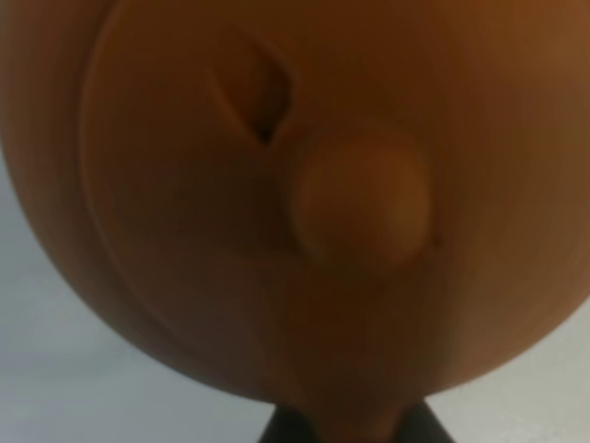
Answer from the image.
<question>what depth is point (466, 441) at
In centimetres, please. Roughly is fine.</question>
<answer>20</answer>
<question>Please compute the straight-line distance between point (186, 437) and point (565, 406). In centimetres, please. Roughly is fine.</question>
<answer>10</answer>
<question>depth of point (539, 376)
In centimetres, please. Roughly is fine.</question>
<answer>19</answer>
<question>Let me know the depth of point (249, 438). In centimetres, please. Roughly is fine.</question>
<answer>20</answer>
<question>Camera distance of point (186, 437), in centimetres? Roughly is fine.</question>
<answer>20</answer>
<question>Checking: how far is point (565, 406) from my camera right now, in centimetres? Roughly is fine.</question>
<answer>20</answer>
<question>What's the distance from my viewpoint to point (12, 264), in centimetres? Roughly is fine.</question>
<answer>17</answer>
